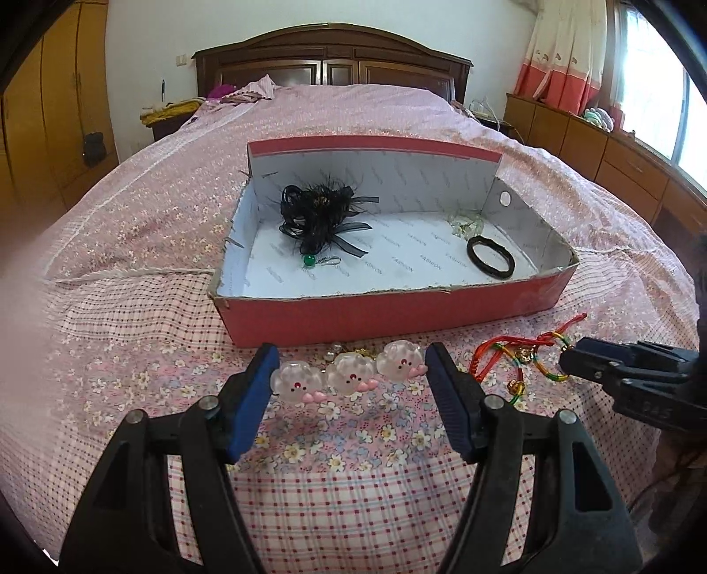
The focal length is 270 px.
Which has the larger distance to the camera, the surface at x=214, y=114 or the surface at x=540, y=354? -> The surface at x=214, y=114
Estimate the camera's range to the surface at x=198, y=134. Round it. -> 68 centimetres
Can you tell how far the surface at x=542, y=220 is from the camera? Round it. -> 22 centimetres
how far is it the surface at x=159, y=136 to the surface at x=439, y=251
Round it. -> 195 centimetres
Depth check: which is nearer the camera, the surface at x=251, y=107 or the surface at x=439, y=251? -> The surface at x=439, y=251
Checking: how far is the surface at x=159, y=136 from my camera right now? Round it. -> 128 centimetres
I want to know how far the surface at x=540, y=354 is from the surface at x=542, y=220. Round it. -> 14 centimetres
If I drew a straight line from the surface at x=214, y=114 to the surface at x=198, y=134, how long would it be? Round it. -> 49 centimetres
